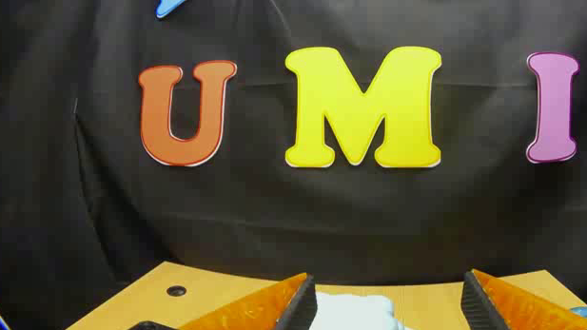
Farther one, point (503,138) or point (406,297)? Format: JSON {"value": "point (406,297)"}
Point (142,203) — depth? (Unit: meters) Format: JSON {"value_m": 0.774}
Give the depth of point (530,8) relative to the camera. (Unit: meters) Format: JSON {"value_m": 0.450}
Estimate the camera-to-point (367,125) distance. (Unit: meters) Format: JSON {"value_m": 0.582}
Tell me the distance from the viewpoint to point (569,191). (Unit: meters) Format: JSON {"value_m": 0.476}
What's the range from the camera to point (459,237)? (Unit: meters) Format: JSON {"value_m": 0.569}
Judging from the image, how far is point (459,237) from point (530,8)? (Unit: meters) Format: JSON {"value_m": 0.652}
